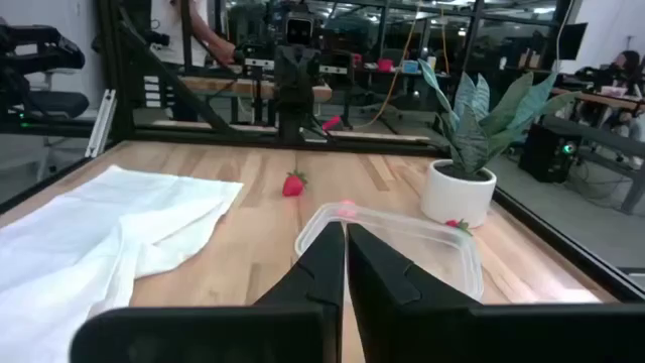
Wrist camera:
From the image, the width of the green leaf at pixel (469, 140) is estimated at 43 mm.
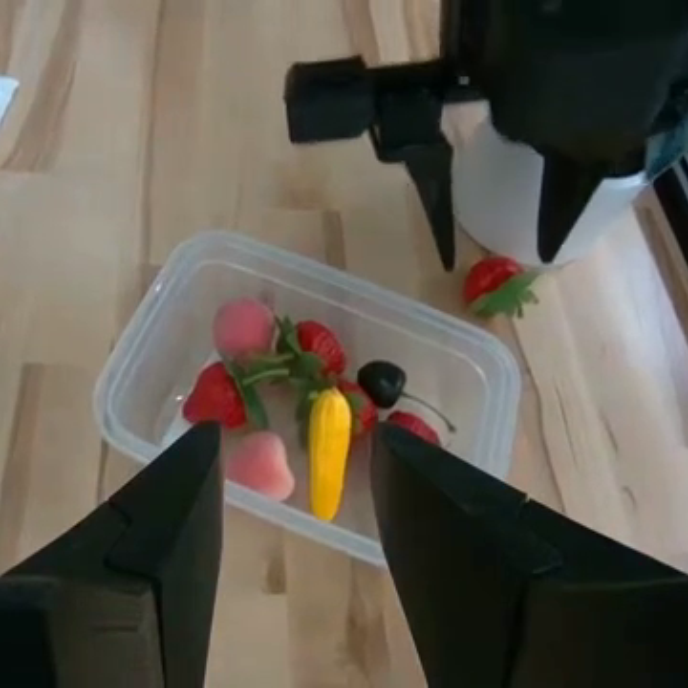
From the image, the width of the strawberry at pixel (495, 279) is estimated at 36 mm.
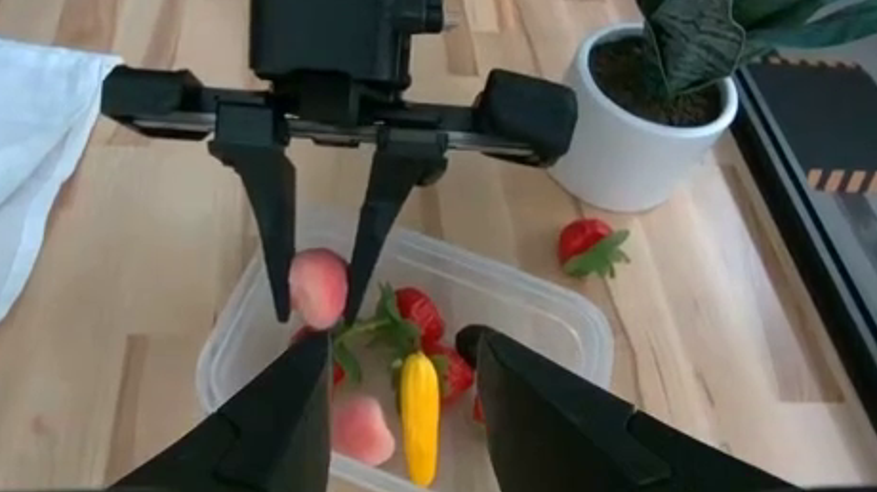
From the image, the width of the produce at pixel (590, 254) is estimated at 34 mm.
